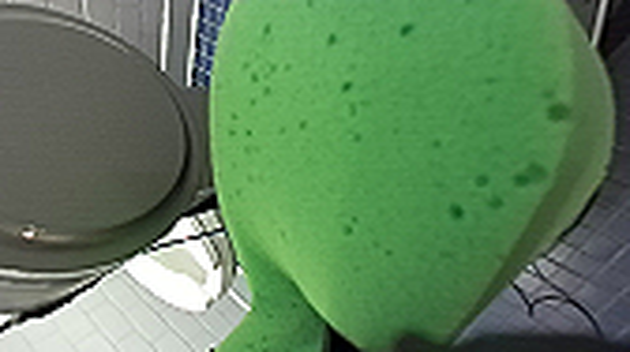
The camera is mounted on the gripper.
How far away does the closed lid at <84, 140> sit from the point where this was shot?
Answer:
14.8 centimetres
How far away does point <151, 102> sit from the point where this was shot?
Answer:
17.1 centimetres
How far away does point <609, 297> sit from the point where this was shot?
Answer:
57.5 centimetres
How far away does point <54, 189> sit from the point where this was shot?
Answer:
13.7 centimetres
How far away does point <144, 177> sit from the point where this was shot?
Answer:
15.8 centimetres
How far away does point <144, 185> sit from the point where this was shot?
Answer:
15.7 centimetres
